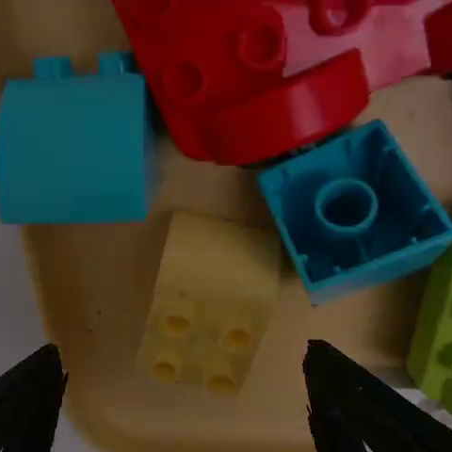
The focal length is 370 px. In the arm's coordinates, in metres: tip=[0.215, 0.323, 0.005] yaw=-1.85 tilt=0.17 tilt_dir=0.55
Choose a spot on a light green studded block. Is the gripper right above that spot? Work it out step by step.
Light green studded block: at (448, 330)
Spot straight below the gripper: (189, 340)
Offset right in the picture ≈ 0.069 m
Offset up in the picture ≈ 0.005 m
Picture right, in the arm's axes = (cos(yaw), sin(yaw)) = (cos(-1.85), sin(-1.85)) = (-0.276, -0.961)
Picture up, in the arm's axes = (-sin(yaw), cos(yaw)) = (0.961, -0.276)
Move = offset right * picture right + offset up * picture up = 0.069 * (-0.276, -0.961) + 0.005 * (0.961, -0.276) = (-0.014, -0.068) m
Target = tip + move = (0.215, 0.323) + (-0.014, -0.068) = (0.201, 0.255) m
Distance to move = sqrt((-0.014)^2 + (-0.068)^2) = 0.069 m
Lined up (within 0.02 m)? 0.069 >= 0.02, so no
